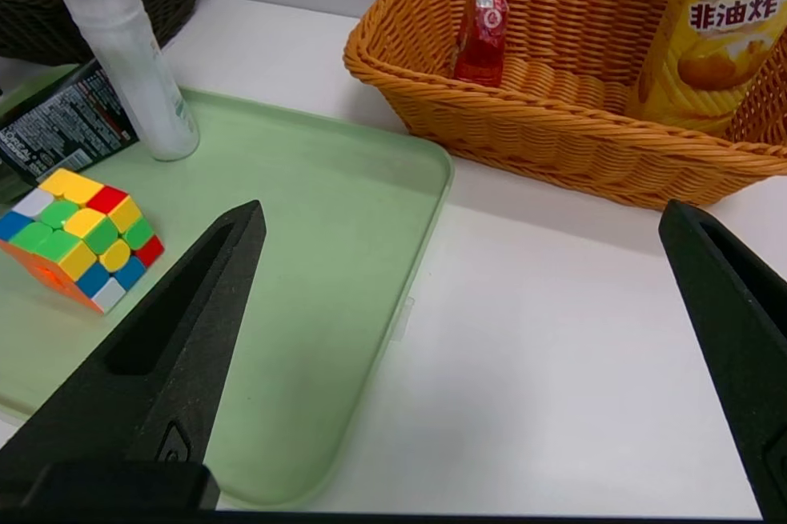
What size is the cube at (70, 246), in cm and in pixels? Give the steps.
Physical size ~ 7.1 cm
Edges: (40, 281), (120, 191)
Size in the image = sqrt((120 - 40)**2 + (281 - 191)**2) = 120 px
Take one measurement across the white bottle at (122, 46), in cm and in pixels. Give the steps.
Physical size ~ 3.8 cm
Edges: (97, 60), (152, 31)
Size in the image = sqrt((152 - 97)**2 + (60 - 31)**2) = 62 px
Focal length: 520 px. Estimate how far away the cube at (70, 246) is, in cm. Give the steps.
Depth = focal length * physical size / size in the image = 520 * 7.1 / 120 = 30.8 cm
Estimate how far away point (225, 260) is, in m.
0.102
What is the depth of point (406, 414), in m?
0.284
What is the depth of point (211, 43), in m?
0.508
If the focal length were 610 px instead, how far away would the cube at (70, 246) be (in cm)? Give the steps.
Depth = focal length * physical size / size in the image = 610 * 7.1 / 120 = 36.1 cm
